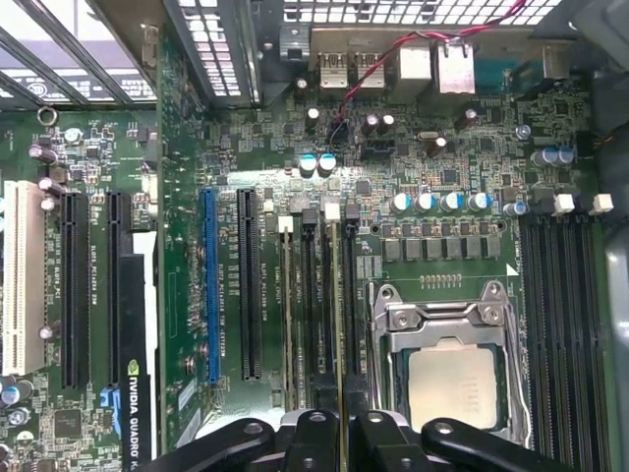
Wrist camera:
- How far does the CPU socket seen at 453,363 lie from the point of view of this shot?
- 0.187 m
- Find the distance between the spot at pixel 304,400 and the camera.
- 0.185 m
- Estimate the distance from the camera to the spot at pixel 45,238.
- 0.182 m
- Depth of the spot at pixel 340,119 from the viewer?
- 0.180 m
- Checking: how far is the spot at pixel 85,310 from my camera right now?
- 0.182 m
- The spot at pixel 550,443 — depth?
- 0.193 m
